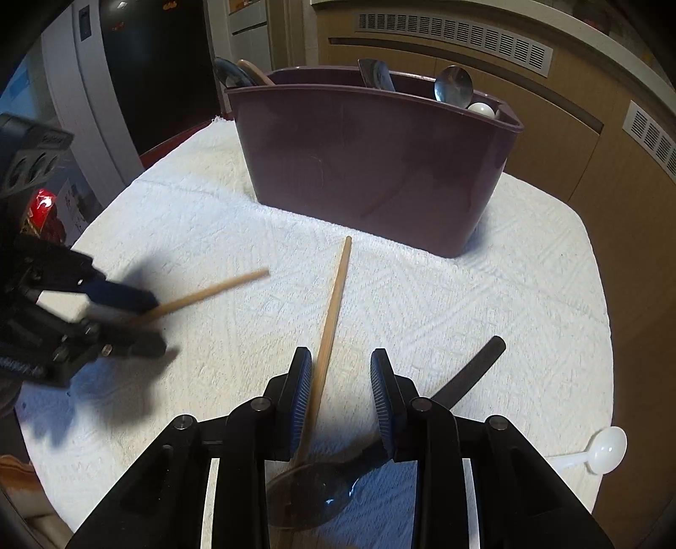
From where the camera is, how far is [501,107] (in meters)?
0.112

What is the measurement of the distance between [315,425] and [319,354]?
39mm

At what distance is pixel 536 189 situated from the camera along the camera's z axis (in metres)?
0.230

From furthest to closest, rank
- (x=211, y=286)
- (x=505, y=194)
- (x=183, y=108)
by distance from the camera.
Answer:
1. (x=183, y=108)
2. (x=505, y=194)
3. (x=211, y=286)

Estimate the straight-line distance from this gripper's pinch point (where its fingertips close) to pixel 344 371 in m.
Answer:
0.008

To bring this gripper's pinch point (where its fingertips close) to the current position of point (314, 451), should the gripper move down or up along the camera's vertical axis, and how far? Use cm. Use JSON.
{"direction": "down", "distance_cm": 4.4}

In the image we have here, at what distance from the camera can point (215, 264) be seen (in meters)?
0.173

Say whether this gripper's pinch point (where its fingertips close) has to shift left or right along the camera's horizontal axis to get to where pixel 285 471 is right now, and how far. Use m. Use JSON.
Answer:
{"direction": "left", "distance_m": 0.027}

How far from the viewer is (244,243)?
0.183 m

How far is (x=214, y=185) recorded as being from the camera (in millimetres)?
230

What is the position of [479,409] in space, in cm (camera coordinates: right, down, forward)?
(7.7, 6.7, 11.5)

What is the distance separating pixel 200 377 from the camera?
0.128 m

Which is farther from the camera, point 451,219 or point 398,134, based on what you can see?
point 451,219

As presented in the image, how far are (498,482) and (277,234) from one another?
0.190m

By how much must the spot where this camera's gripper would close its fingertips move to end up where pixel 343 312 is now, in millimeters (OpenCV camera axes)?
(2, -21, 22)

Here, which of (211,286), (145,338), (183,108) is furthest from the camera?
(183,108)

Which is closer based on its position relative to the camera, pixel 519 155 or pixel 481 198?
pixel 481 198

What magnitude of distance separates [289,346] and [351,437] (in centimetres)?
6.0

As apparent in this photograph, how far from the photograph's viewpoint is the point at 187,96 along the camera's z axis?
1.425 m

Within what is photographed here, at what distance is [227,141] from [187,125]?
2.106 metres

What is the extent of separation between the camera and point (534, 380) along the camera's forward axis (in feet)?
0.394

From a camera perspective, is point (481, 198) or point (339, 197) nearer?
point (481, 198)

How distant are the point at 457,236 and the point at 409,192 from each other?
0.142 ft

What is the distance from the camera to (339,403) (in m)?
0.122

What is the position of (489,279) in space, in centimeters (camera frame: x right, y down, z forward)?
(10.6, -0.5, 16.1)

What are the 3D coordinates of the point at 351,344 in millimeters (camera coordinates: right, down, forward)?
(7, 32, 140)

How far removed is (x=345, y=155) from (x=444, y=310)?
0.111 meters
